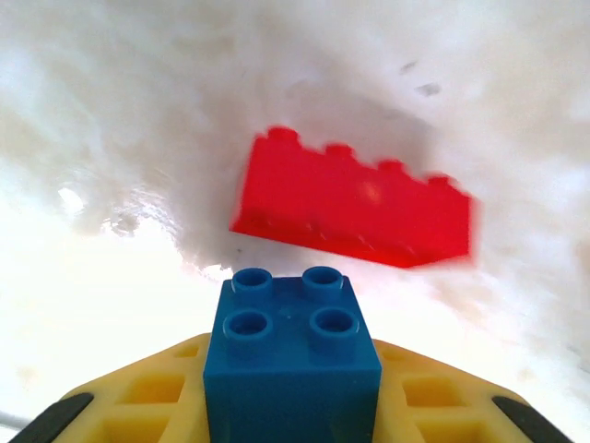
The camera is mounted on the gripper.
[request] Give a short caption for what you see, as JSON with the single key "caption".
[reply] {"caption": "A blue toy brick held between yellow gripper fingers, with a red toy brick lying nearby"}
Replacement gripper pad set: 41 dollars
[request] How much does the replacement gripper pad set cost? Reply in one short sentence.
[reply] The replacement gripper pad set costs 41 dollars.
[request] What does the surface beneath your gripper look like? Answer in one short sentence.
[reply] It is a pale, mottled, shiny surface with bright glare on it.
[request] hey which is further back, the blue lego at 292,370 or the red lego at 355,208
[reply] The red lego
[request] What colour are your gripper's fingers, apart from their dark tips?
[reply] Yellow
